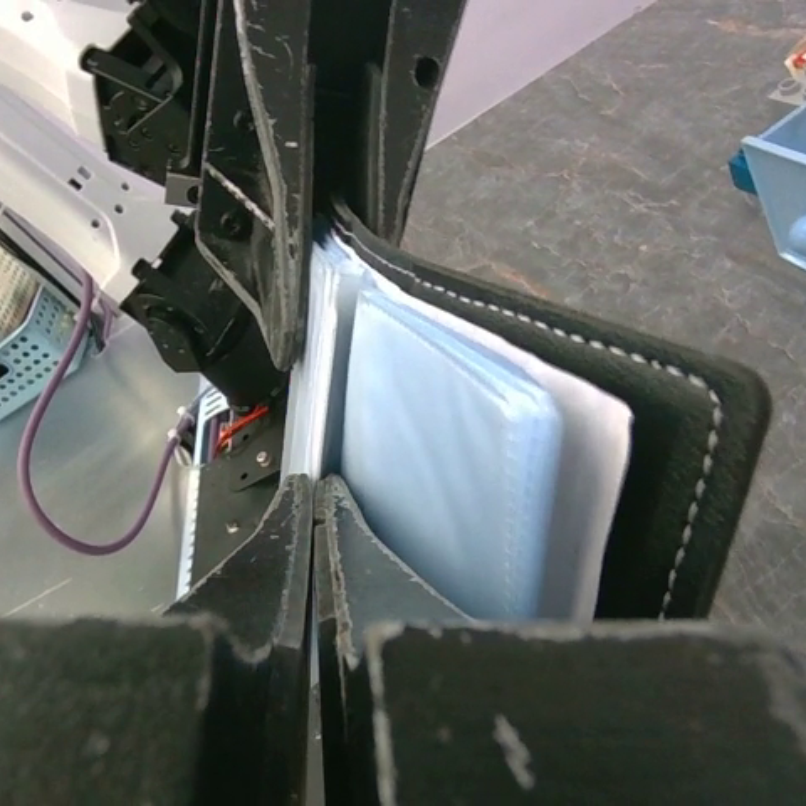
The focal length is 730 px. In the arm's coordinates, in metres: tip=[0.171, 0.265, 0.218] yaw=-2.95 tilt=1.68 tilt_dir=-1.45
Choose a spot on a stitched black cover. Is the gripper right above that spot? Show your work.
Stitched black cover: pixel (699, 398)
Where the gripper would land: (623, 789)
Error right in the image ~ 0.069 m
Error up in the image ~ -0.038 m (as if seen from straight overhead; perspective puts the point's pixel above the landing spot)
Image right, in the arm's axes = (cos(yaw), sin(yaw)) = (cos(-2.95), sin(-2.95)) = (-0.982, -0.190)
Image up, in the arm's axes = (-sin(yaw), cos(yaw)) = (0.190, -0.982)
Move = error right * image right + error up * image up = 0.069 * (-0.982, -0.190) + (-0.038) * (0.190, -0.982) = (-0.075, 0.024) m
Goal = tip + move = (0.171, 0.265) + (-0.075, 0.024) = (0.096, 0.289) m
Length of the move = sqrt((-0.075)**2 + 0.024**2) = 0.079 m
Lined up (within 0.02 m)? 0.079 >= 0.02, so no
